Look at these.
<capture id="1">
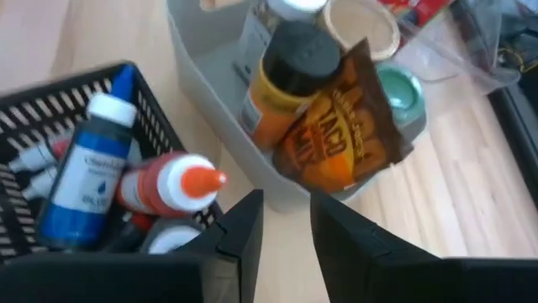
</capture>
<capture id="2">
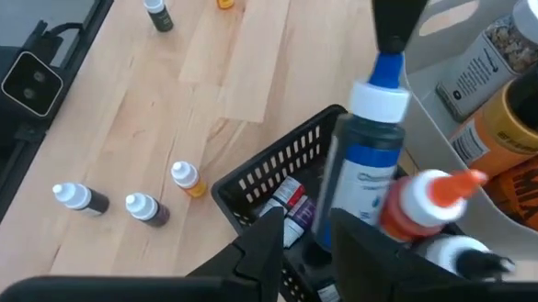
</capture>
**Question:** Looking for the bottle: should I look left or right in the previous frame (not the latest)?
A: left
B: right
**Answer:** A

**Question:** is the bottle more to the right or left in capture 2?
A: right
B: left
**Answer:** B

